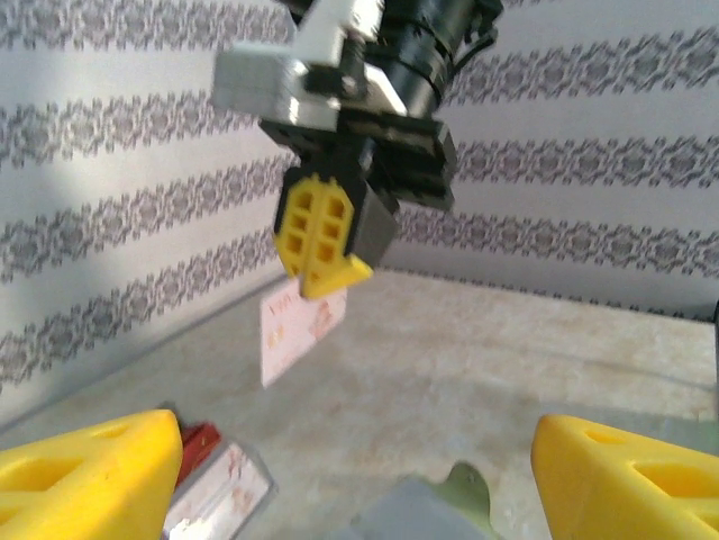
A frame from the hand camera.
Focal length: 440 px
Comparing the spot at (188, 296) and the spot at (110, 407), the more distant object is the spot at (188, 296).
The spot at (174, 385) has a depth from the camera of 60 centimeters.
The spot at (209, 311) sits 81 centimeters from the camera.
Seen from the camera, the spot at (471, 361) lies at a depth of 58 centimeters.
